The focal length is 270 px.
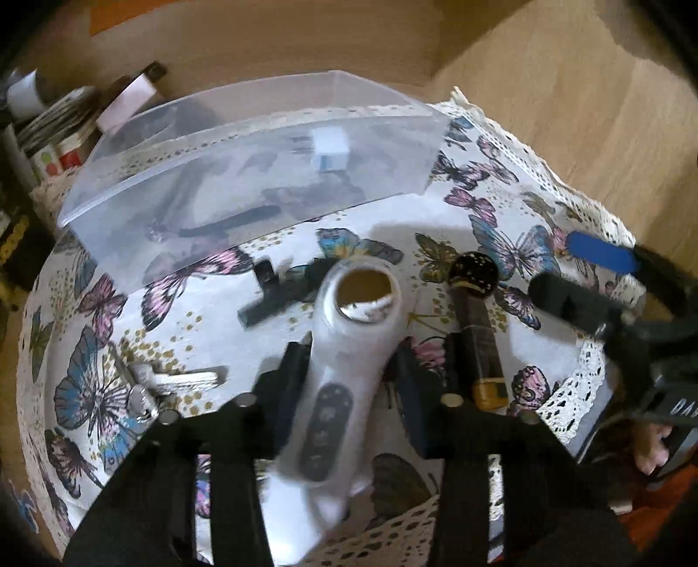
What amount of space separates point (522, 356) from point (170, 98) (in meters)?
0.447

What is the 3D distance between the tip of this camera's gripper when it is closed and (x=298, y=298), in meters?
0.040

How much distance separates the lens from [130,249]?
0.111 metres

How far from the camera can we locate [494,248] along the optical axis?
0.192m

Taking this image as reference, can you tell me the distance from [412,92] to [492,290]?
414 mm

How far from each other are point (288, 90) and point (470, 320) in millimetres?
277

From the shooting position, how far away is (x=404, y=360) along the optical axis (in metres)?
0.102

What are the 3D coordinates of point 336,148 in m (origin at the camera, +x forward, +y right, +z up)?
(0.144, -0.008, 0.079)

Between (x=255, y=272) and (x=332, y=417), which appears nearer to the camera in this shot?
(x=332, y=417)

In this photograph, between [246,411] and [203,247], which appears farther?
[203,247]

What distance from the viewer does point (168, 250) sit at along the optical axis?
13.0 centimetres

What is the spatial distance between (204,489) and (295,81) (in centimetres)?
33.5

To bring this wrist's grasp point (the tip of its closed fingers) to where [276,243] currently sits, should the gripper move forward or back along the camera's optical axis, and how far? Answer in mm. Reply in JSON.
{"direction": "forward", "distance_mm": 36}

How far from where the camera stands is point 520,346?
0.142 meters

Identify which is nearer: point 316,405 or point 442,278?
point 316,405

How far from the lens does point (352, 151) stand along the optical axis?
0.152m

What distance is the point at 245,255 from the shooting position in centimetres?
15.8

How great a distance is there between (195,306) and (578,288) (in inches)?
7.37

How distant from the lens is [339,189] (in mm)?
175

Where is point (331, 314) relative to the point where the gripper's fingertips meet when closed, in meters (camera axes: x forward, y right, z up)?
(-0.026, -0.007, 0.022)

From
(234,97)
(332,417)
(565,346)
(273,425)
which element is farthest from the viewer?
(234,97)

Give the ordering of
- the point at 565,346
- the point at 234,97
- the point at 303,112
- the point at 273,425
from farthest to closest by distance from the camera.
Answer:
1. the point at 303,112
2. the point at 234,97
3. the point at 565,346
4. the point at 273,425

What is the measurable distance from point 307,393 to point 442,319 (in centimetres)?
9.0

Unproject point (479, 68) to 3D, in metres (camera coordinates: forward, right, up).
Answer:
(0.270, 0.195, 0.321)

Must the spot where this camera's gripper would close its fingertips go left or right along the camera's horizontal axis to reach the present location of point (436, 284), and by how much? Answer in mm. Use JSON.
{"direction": "right", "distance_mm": 55}

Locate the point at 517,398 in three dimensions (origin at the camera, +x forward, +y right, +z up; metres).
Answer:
(0.121, 0.096, -0.067)

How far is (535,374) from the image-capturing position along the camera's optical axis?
0.130 metres
